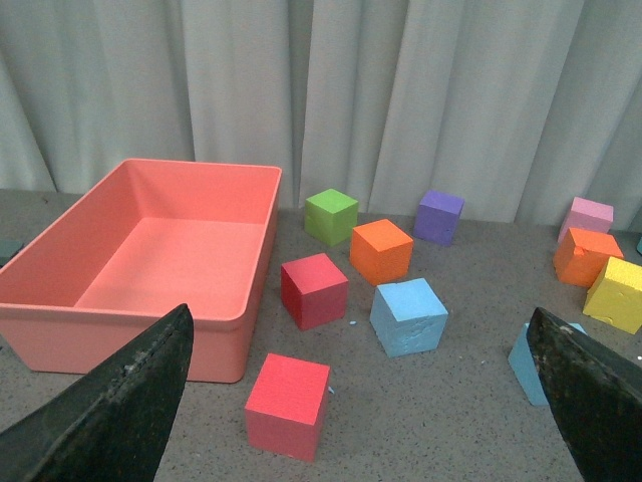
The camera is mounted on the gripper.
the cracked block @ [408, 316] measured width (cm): 8.9
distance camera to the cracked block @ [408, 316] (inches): 16.7
